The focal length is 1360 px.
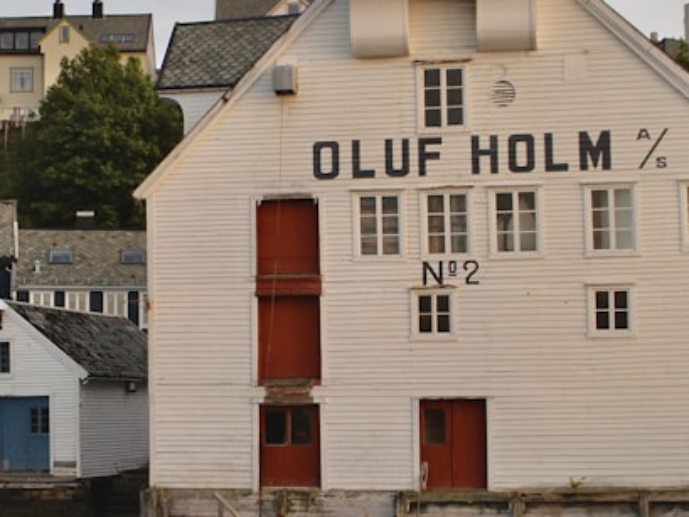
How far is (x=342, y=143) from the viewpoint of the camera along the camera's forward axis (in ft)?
94.8

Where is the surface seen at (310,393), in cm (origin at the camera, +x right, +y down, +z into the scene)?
(-71, 281, 2831)

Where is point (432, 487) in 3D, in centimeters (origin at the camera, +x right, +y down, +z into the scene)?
(180, 473, 2823)

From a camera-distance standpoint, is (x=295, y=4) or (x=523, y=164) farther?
(x=295, y=4)

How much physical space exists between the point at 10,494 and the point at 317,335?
1990 cm

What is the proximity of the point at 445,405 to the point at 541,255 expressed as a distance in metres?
3.66

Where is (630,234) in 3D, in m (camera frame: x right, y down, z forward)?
(5.81, -0.47, 28.42)

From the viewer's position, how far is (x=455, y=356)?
92.8 feet

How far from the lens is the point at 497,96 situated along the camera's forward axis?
2890cm

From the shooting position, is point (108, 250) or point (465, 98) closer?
point (465, 98)

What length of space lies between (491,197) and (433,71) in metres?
2.93

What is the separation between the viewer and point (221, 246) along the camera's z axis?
28.7m

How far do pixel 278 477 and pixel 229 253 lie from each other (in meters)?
4.82

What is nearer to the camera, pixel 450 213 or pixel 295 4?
pixel 450 213

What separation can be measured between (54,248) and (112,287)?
323 centimetres

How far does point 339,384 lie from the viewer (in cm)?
2837

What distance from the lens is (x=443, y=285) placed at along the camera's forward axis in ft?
93.1

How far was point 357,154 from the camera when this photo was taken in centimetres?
2891

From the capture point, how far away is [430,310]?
28.4 m

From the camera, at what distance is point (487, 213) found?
93.9ft

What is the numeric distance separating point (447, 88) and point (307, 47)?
10.1ft
